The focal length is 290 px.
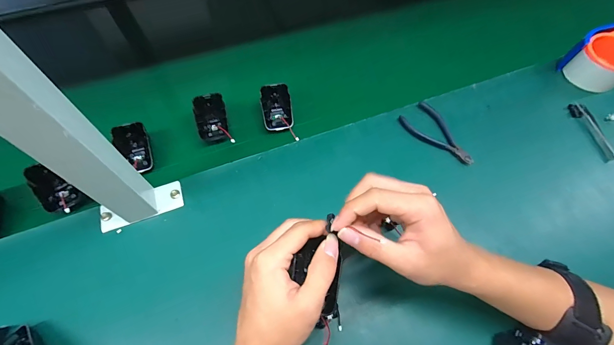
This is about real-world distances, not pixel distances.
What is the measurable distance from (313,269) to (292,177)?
0.20 metres

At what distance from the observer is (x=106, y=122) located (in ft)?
2.44

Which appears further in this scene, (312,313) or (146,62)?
(146,62)

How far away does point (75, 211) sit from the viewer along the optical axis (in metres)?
0.38

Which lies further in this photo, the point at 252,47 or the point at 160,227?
the point at 252,47

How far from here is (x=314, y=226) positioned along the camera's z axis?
267mm

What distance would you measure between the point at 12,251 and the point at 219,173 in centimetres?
27.0

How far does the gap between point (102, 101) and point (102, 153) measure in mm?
566

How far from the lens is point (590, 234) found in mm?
370

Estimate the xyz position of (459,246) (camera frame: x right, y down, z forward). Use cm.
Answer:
(12.5, 6.1, 24.0)

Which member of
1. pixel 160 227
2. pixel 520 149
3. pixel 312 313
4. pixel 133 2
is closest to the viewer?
pixel 312 313

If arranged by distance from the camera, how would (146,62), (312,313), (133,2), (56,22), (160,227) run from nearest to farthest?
(312,313) < (160,227) < (56,22) < (133,2) < (146,62)

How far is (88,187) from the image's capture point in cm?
28.4

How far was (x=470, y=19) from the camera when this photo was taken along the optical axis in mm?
1005

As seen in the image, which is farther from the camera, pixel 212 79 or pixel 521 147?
pixel 212 79

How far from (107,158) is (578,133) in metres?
0.63

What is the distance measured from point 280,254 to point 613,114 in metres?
0.57

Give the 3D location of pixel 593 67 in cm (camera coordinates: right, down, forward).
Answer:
(46.2, -17.0, 47.3)

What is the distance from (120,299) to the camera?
0.33 m

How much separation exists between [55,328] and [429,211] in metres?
0.41

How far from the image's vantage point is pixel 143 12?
0.69m

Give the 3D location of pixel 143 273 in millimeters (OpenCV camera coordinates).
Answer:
(-190, 117, 339)

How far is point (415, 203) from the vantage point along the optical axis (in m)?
0.23
